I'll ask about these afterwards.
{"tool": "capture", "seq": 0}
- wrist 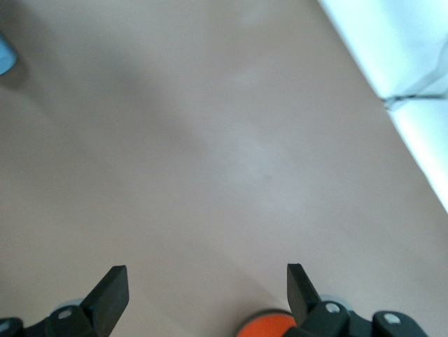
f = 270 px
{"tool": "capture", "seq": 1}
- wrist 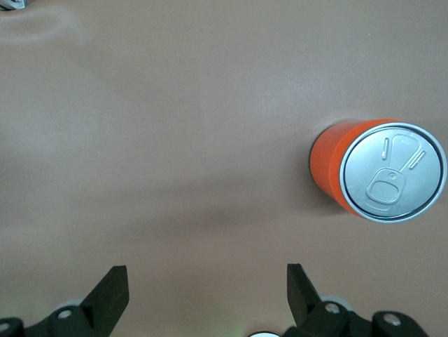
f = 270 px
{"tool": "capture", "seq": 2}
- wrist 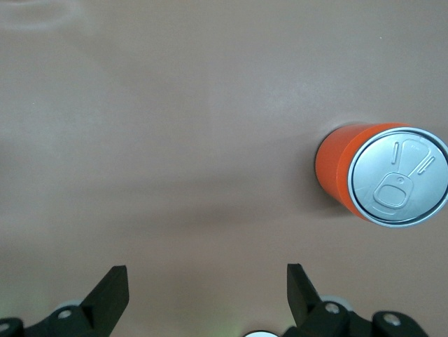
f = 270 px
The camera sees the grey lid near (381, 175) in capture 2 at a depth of 17 inches.
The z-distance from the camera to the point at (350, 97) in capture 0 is 21 inches.
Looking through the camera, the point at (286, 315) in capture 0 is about 24 inches away.
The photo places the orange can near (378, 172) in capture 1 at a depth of 17 inches.
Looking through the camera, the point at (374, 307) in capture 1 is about 27 inches away.
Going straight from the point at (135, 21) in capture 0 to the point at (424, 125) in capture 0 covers 23 inches.
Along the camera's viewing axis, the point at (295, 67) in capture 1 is 24 inches out.
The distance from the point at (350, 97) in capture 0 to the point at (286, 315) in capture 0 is 19 inches.
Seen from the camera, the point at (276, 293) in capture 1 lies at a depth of 28 inches.
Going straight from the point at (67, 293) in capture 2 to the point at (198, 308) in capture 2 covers 15 inches.
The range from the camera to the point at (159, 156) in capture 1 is 27 inches.
